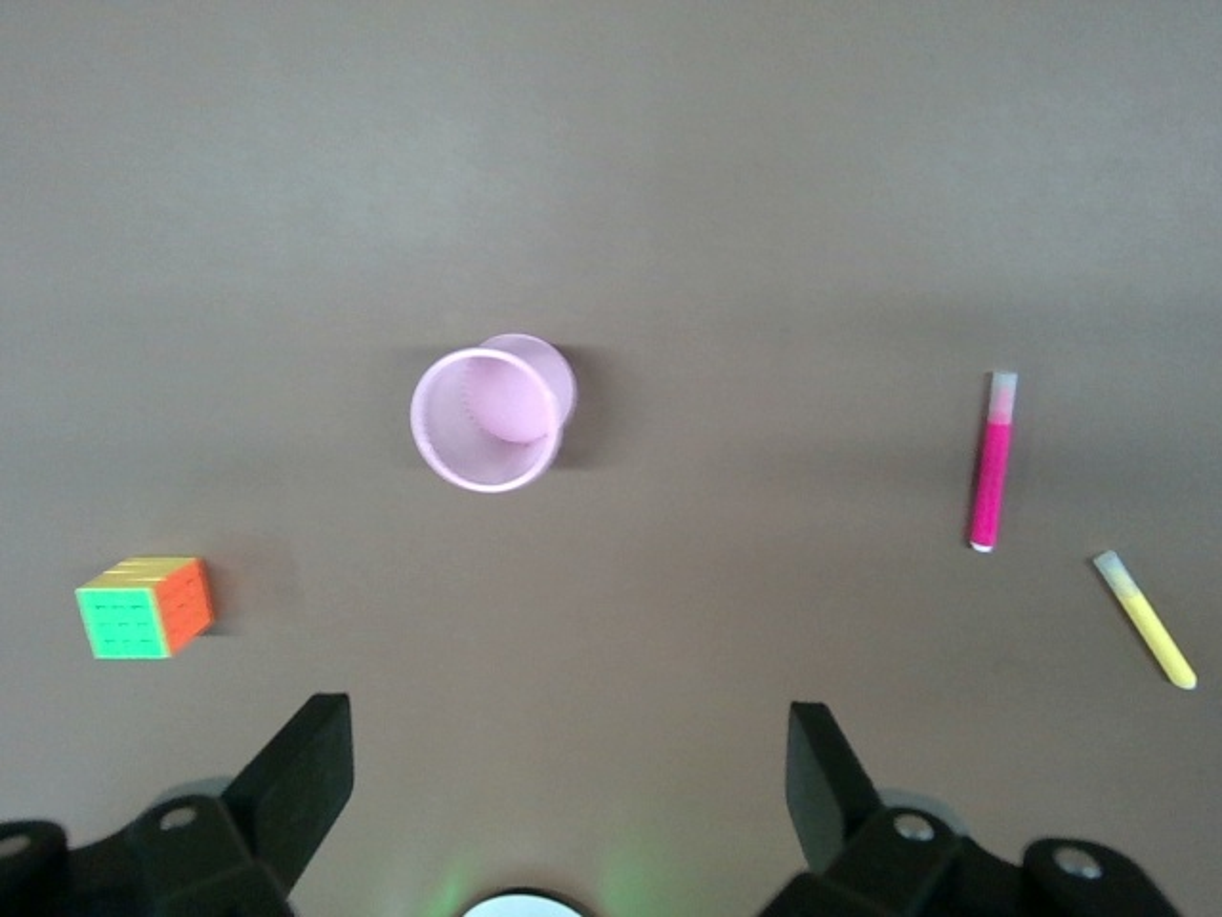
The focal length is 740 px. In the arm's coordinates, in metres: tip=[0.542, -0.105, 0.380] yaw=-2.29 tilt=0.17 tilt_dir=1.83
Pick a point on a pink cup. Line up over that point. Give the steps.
Pink cup: at (493, 402)
Going straight down, the gripper lands at: (654, 429)
Gap right in the image ≈ -0.116 m
Gap up in the image ≈ 0.022 m
Image right, in the arm's axes = (cos(yaw), sin(yaw)) = (cos(-2.29), sin(-2.29)) = (-0.659, -0.752)
Image up, in the arm's axes = (-sin(yaw), cos(yaw)) = (0.752, -0.659)
Move = gap right × image right + gap up × image up = -0.116 × (-0.659, -0.752) + 0.022 × (0.752, -0.659) = (0.093, 0.073) m
New position = tip + move = (0.542, -0.105) + (0.093, 0.073) = (0.635, -0.032) m
Distance to move = √(0.093² + 0.073²) = 0.118 m
Already lined up (within 0.02 m)? 0.118 ≥ 0.02, so no
